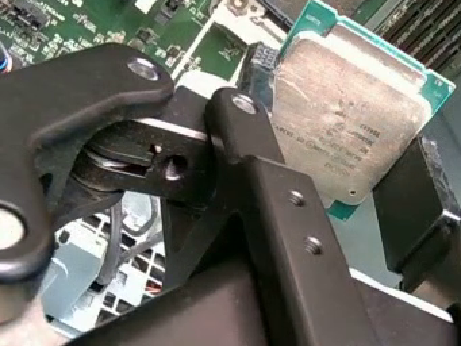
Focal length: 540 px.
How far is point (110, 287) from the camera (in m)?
0.320
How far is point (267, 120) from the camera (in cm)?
11.4
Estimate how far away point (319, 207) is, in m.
0.093
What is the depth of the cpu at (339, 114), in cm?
15.7
